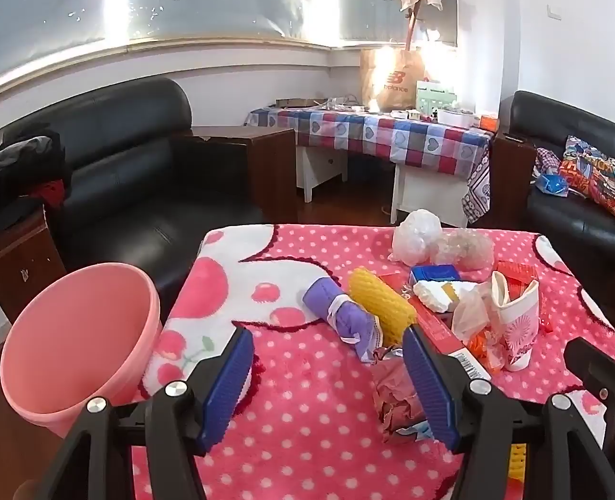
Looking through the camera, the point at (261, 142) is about 76.5 centimetres away.
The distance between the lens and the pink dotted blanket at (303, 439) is 17.9 centimetres.
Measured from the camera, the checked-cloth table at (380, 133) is 122.1 centimetres away.
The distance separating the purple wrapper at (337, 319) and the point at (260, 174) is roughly 64.0 centimetres.
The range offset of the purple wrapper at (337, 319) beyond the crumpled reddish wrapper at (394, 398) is 7.8 centimetres.
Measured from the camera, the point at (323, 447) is 17.3 centimetres away.
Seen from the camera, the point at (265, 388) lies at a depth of 21.6 centimetres.
